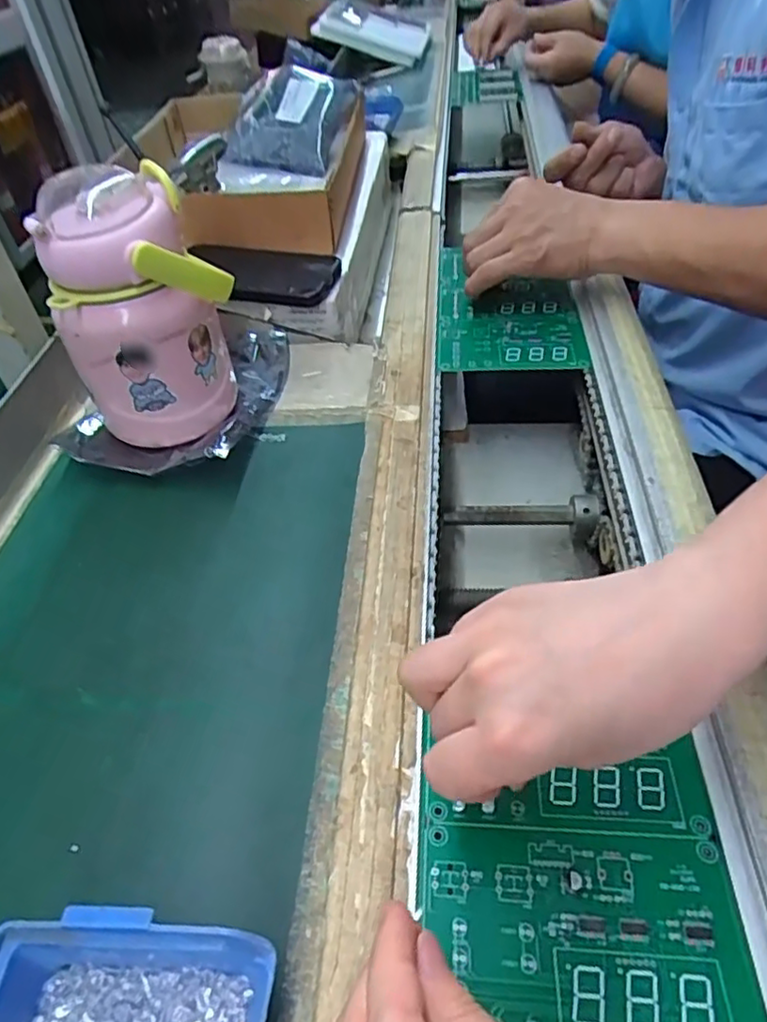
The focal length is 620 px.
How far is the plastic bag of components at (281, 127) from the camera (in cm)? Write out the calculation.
Edge pixels: (220, 182), (358, 85)
True size ≈ 20.0 cm
Size in the image = sqrt((358 - 220)^2 + (182 - 85)^2) = 169 px
Distance from the camera = focal length * true size / size in the image = 620 * 20.0 / 169 = 73.4 cm
